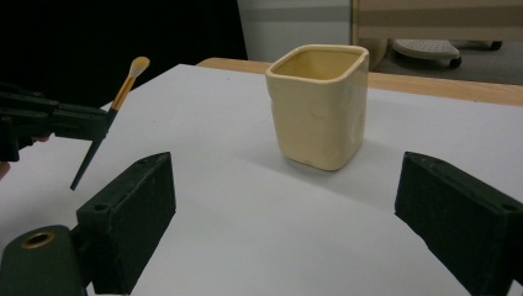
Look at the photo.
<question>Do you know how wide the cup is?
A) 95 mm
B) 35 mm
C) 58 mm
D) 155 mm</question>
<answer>A)</answer>
